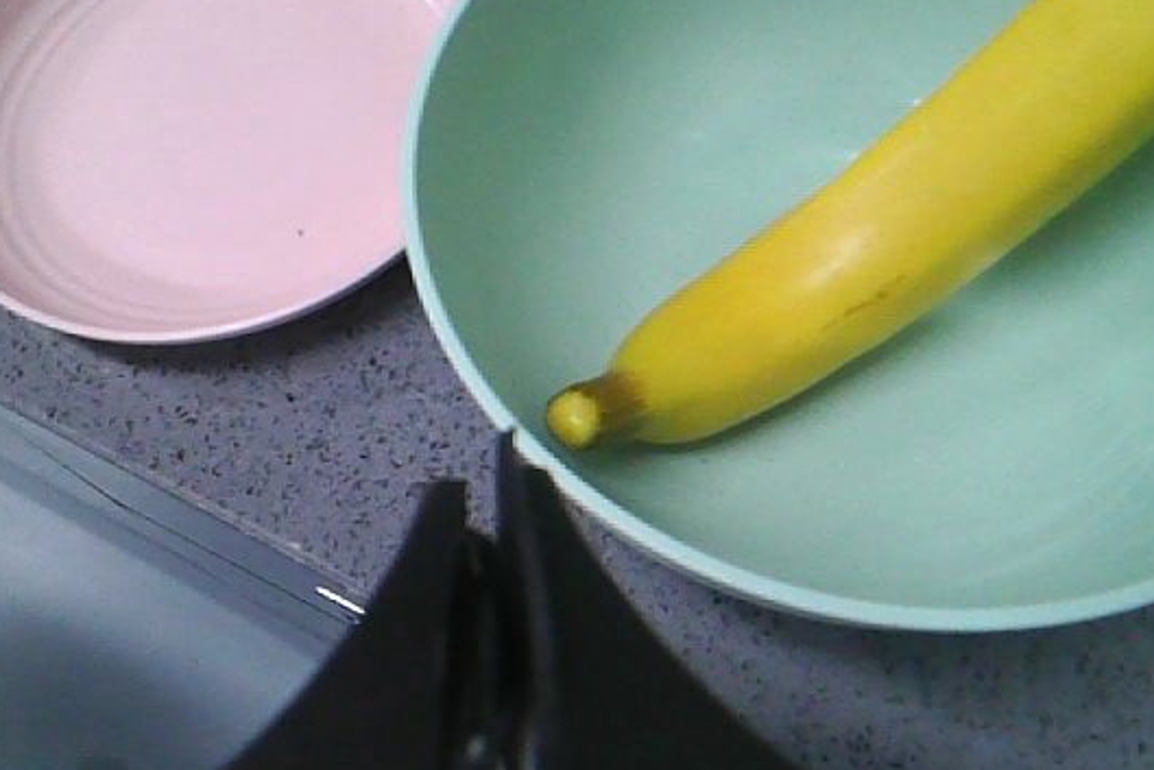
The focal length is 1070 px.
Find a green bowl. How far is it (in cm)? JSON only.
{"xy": [675, 55], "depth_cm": 30.6}
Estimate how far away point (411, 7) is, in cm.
37.7
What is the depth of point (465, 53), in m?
0.255
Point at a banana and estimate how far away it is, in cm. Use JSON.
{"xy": [1067, 92], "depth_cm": 23.3}
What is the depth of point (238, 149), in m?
0.360
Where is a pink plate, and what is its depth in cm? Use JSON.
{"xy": [160, 121], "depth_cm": 37.1}
